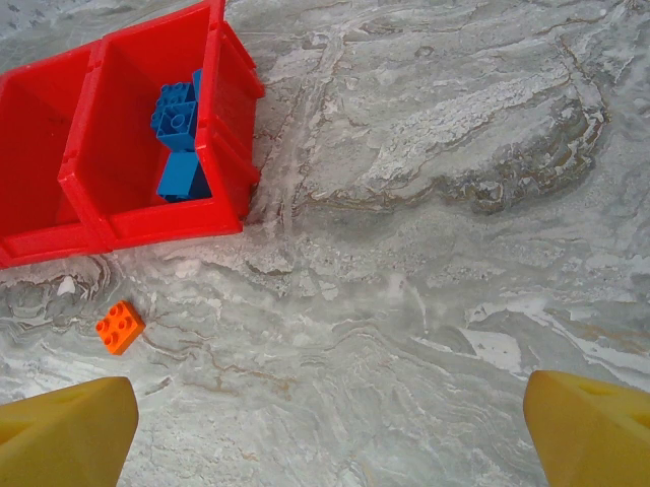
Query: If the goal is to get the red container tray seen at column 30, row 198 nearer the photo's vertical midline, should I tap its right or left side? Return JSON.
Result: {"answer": "left"}
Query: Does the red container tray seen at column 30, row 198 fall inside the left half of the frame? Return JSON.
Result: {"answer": "yes"}
